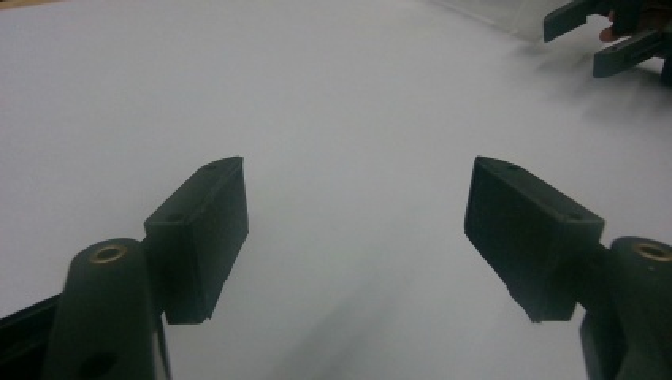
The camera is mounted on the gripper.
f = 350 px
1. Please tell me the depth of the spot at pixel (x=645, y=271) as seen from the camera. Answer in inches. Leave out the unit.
2.4
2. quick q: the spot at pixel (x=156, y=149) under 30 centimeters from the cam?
Yes.
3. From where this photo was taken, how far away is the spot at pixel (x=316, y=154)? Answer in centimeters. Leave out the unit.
20.8
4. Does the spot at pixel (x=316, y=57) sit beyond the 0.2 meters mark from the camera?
Yes.
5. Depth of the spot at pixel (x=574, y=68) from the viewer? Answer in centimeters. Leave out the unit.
34.8
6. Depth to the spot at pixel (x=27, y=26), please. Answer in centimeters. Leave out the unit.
27.1
